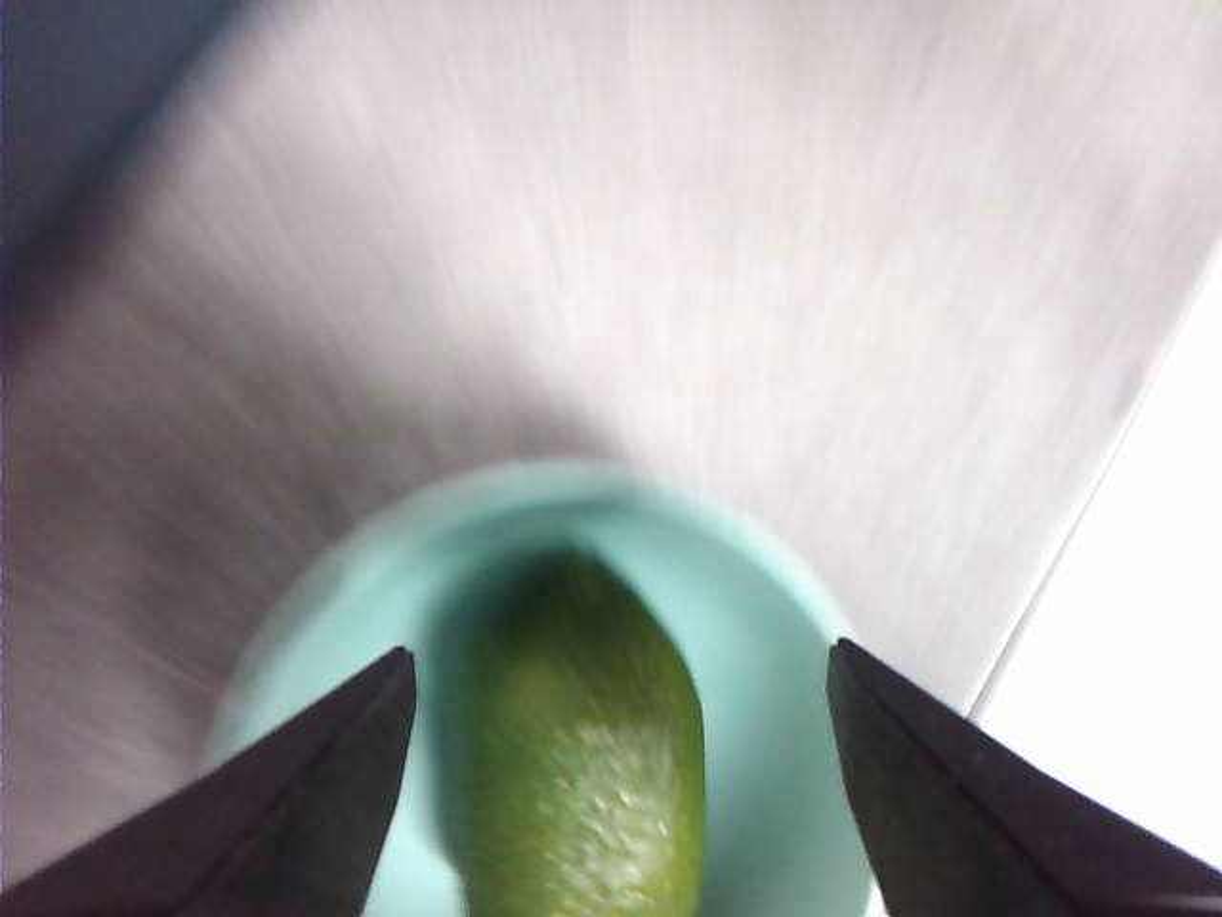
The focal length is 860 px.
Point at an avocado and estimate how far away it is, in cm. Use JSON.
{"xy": [583, 767], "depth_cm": 15.8}
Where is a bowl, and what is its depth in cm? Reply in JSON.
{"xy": [764, 633], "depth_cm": 18.1}
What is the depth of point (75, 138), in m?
0.195
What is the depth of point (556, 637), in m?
0.167
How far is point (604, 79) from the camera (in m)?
0.227
